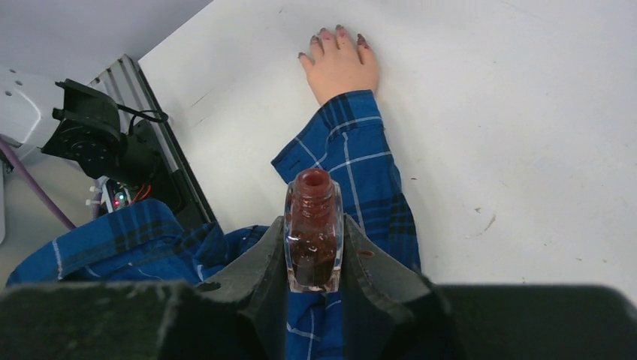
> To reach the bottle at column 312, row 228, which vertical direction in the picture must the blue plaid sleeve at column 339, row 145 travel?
down
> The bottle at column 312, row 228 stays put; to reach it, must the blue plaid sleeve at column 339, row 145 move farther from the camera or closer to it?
closer
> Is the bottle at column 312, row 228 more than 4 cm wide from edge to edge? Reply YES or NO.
NO
